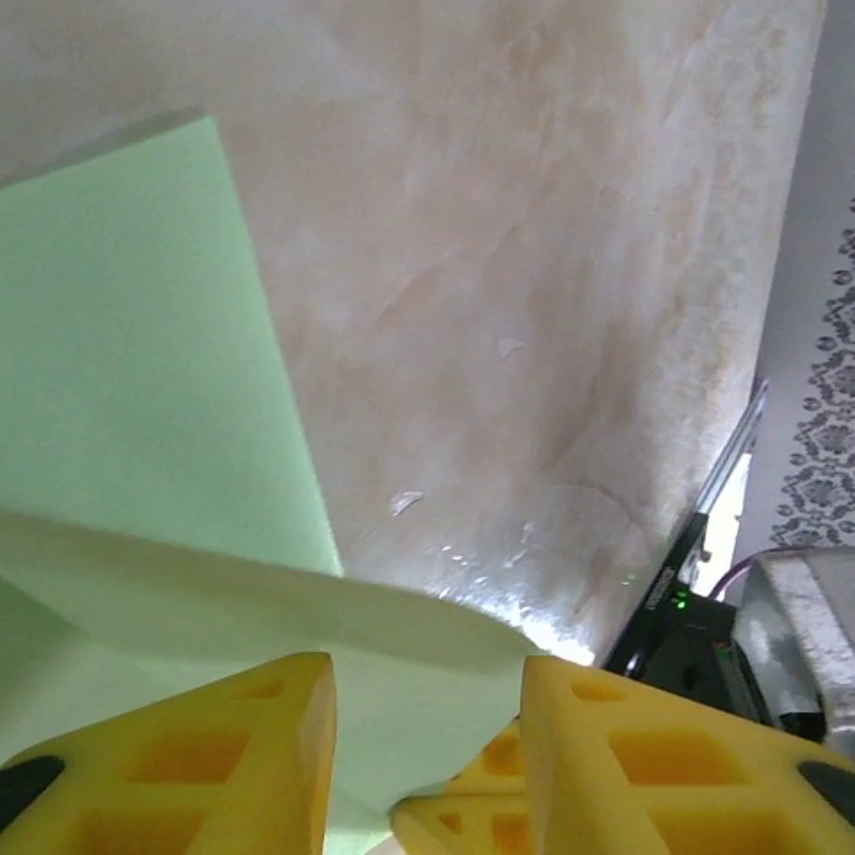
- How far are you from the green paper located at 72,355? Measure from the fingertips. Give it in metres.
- about 0.062m
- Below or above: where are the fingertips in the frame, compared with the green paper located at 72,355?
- below
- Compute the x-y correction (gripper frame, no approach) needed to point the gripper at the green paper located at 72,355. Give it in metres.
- left by 0.044m and up by 0.043m
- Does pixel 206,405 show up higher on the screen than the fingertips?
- yes
